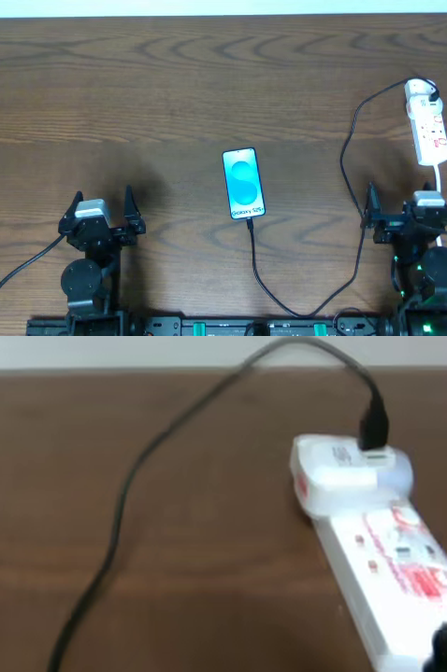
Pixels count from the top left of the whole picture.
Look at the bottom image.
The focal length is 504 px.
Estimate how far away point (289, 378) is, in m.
0.558
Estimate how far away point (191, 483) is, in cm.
39.6
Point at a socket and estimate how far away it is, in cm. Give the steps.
Location: (390, 550)
Opposite edges: (335, 577), (429, 529)
Apparent span = sqrt((429 - 335)**2 + (577 - 529)**2) = 106 px
Real span ~ 6.8 cm
Depth = focal length * real span / apparent span = 504 * 6.8 / 106 = 32.3 cm
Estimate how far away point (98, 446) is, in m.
0.444
